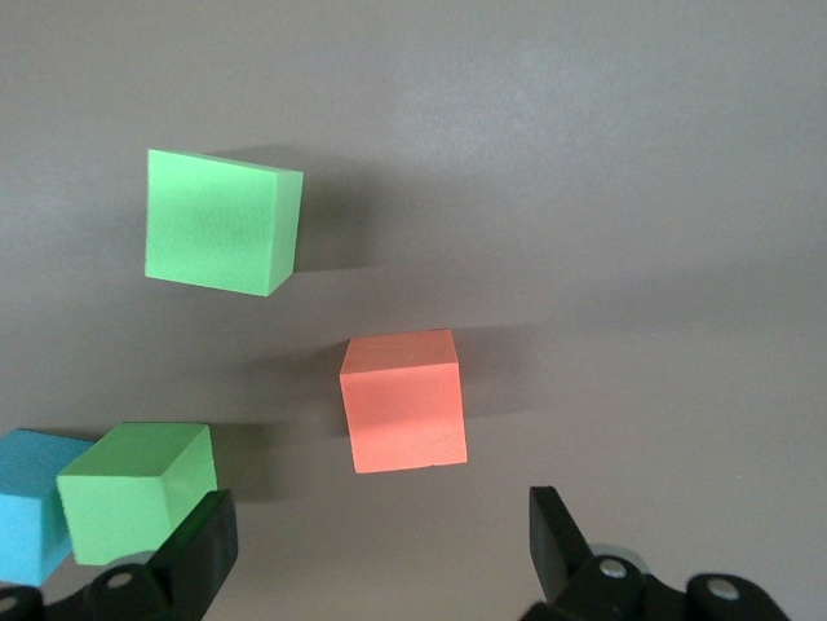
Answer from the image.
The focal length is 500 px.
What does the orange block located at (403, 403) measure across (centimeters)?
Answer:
6cm
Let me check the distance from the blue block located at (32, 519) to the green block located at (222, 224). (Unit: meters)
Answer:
0.21m
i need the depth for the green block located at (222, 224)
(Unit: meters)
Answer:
0.23m
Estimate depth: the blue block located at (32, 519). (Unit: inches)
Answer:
11in
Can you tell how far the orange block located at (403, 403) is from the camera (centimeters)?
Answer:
26cm
